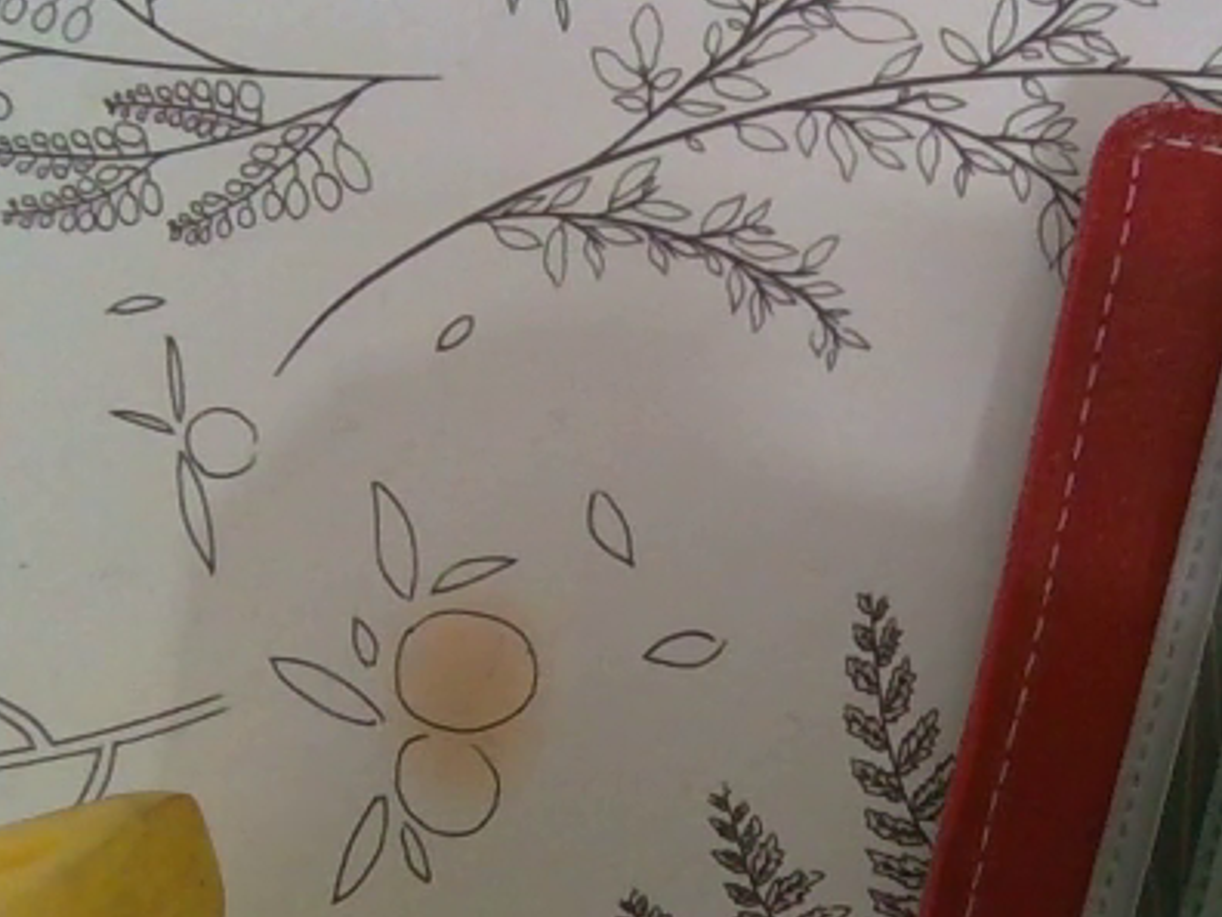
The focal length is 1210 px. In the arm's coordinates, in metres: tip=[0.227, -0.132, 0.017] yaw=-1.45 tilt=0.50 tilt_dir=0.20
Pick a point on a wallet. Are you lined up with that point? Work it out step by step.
Wallet: at (1019, 739)
Spot straight below the gripper: (809, 806)
Offset right in the image ≈ 0.018 m
Offset up in the image ≈ 0.007 m
Image right, in the arm's axes = (cos(yaw), sin(yaw)) = (cos(-1.45), sin(-1.45)) = (0.121, -0.993)
Image up, in the arm's axes = (-sin(yaw), cos(yaw)) = (0.993, 0.121)
Move = offset right × image right + offset up × image up = 0.018 × (0.121, -0.993) + 0.007 × (0.993, 0.121) = (0.009, -0.017) m
Target = tip + move = (0.227, -0.132) + (0.009, -0.017) = (0.236, -0.149) m
Distance to move = √(0.009² + (-0.017)²) = 0.019 m
Lined up (within 0.02 m)? 0.019 < 0.02, so yes
